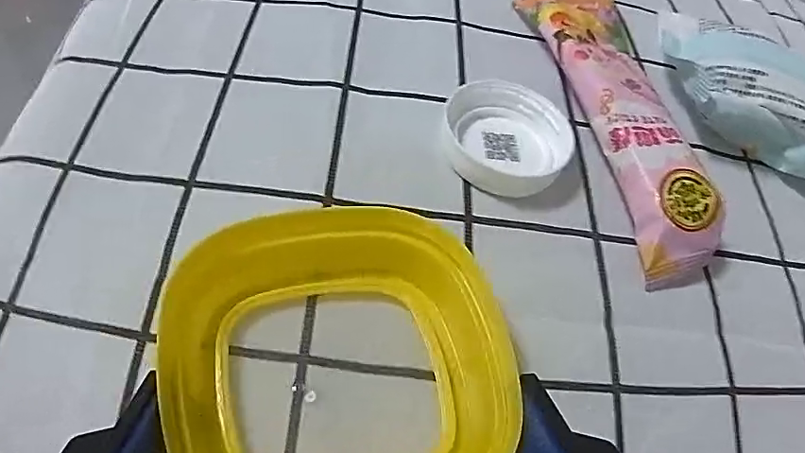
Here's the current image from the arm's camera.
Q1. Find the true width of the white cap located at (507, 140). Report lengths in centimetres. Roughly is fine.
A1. Around 4 cm

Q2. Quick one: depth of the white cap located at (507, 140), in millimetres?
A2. Around 175 mm

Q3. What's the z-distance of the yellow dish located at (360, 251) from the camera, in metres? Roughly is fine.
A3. Around 0.14 m

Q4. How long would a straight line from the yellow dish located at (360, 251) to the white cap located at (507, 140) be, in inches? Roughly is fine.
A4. Around 3 in

